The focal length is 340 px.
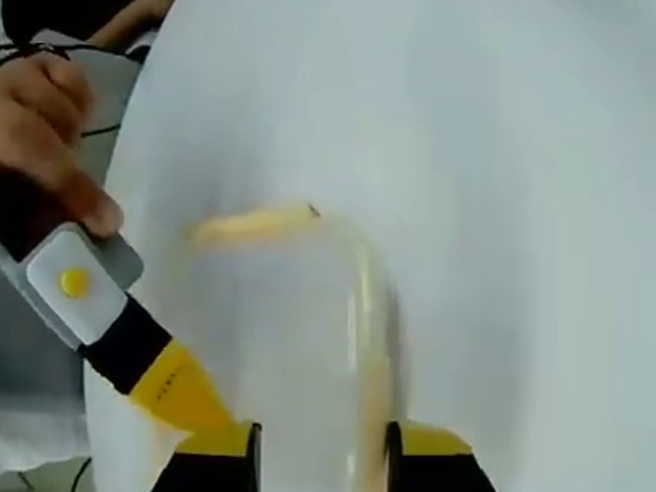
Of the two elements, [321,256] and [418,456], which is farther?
[321,256]

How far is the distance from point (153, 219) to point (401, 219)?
205 millimetres

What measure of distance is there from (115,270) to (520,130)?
0.229 m

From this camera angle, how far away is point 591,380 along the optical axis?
137 mm

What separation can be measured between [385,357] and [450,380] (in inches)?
1.55

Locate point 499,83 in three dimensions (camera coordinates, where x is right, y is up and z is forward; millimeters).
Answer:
(122, 118, 197)

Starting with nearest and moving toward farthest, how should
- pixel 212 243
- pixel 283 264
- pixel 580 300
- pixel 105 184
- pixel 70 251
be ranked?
1. pixel 70 251
2. pixel 580 300
3. pixel 283 264
4. pixel 212 243
5. pixel 105 184

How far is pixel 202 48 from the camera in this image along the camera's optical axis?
312 millimetres

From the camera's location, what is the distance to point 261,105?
25.5 cm

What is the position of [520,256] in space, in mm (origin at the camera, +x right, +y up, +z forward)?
(109, -4, 170)

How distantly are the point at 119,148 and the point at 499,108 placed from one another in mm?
366

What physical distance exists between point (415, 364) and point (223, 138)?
0.727 ft

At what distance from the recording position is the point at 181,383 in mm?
80

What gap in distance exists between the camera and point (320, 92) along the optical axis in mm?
239

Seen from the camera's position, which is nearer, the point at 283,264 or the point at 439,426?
the point at 439,426

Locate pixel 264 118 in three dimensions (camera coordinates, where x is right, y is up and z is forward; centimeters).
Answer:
(-4.9, 10.2, 25.0)

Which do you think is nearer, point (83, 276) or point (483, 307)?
point (83, 276)

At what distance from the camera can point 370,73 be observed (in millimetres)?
230

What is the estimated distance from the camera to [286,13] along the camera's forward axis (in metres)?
0.283

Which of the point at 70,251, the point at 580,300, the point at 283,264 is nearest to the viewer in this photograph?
the point at 70,251

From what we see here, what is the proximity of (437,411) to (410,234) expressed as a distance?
0.338 ft

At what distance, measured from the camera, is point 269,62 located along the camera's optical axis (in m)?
0.267

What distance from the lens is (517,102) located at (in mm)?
190
